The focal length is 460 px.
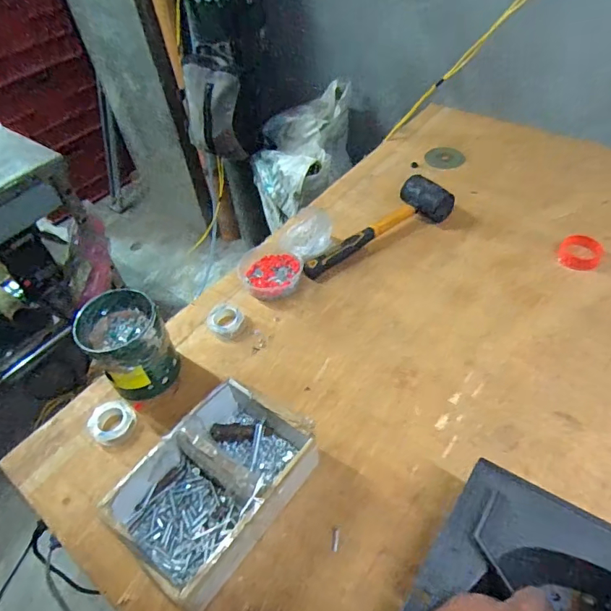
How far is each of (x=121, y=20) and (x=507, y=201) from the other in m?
1.445

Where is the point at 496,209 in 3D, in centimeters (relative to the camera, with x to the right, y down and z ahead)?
(37.3, -18.8, 90.2)

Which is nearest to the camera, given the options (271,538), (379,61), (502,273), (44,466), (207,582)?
(207,582)

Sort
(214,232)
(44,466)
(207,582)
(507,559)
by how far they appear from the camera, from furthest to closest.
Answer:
(214,232)
(44,466)
(207,582)
(507,559)

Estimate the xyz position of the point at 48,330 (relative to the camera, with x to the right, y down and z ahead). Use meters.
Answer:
(-0.890, 0.088, 1.599)

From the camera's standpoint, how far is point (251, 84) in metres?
1.347

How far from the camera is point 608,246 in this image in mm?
799

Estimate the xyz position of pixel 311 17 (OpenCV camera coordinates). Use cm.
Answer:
(1.6, -78.6, 126.1)

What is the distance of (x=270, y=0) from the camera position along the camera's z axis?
123.9cm

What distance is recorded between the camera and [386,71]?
128.6 centimetres

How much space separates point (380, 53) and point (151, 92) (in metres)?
1.017

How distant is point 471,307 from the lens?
751 mm

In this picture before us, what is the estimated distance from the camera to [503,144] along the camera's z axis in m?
1.057

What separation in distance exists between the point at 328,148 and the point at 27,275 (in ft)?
3.586

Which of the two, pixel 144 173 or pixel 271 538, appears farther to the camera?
pixel 144 173

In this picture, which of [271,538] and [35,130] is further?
[35,130]

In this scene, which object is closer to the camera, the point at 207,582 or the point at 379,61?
the point at 207,582

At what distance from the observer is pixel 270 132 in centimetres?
142.8

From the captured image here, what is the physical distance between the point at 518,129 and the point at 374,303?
0.622 m

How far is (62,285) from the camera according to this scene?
1620 millimetres

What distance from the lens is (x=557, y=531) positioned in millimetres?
433

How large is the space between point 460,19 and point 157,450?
1229 mm

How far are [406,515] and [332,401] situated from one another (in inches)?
7.06
